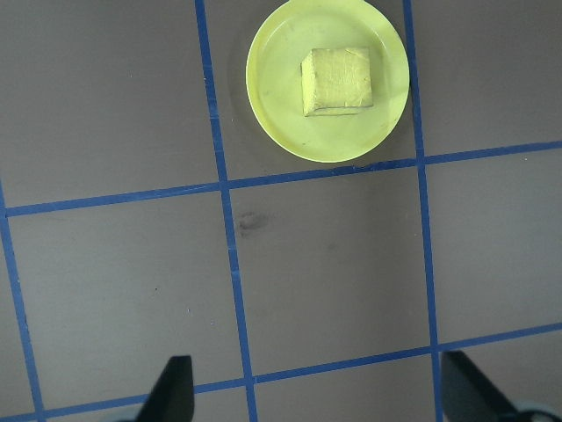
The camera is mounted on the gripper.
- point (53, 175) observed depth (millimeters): 443
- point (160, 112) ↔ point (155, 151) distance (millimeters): 44
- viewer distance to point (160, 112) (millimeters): 449
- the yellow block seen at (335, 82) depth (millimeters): 406
